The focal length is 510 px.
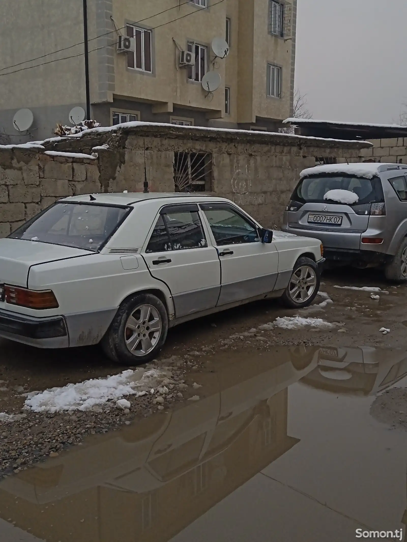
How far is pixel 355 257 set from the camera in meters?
7.90

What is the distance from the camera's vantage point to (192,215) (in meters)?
5.40

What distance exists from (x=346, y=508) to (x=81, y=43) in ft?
61.0

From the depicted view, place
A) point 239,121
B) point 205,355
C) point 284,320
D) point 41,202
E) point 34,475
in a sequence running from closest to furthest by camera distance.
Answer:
point 34,475 → point 205,355 → point 284,320 → point 41,202 → point 239,121

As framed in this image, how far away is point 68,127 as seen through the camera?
10.0 meters

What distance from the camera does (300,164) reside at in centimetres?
1211

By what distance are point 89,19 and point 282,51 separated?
1213 centimetres

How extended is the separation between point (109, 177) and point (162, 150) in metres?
1.25

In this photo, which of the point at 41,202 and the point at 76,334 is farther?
the point at 41,202

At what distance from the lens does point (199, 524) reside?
2.59 meters

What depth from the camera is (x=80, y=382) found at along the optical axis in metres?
4.24

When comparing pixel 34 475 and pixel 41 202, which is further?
pixel 41 202

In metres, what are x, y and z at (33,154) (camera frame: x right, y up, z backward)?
(-2.43, 1.67, -7.35)

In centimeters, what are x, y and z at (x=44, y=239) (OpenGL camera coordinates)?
(-150, 30, -486)

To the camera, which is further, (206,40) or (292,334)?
(206,40)

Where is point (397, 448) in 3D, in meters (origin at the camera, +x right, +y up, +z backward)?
(1.26, -1.15, -3.35)

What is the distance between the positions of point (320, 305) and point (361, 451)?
12.3ft

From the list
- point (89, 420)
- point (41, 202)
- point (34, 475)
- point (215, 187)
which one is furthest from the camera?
point (215, 187)

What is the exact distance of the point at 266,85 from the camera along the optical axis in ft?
85.4

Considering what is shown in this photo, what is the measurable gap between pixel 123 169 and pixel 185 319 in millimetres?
4187

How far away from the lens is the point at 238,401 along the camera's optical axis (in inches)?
159

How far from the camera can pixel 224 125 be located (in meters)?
24.9

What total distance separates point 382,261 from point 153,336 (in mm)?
4639
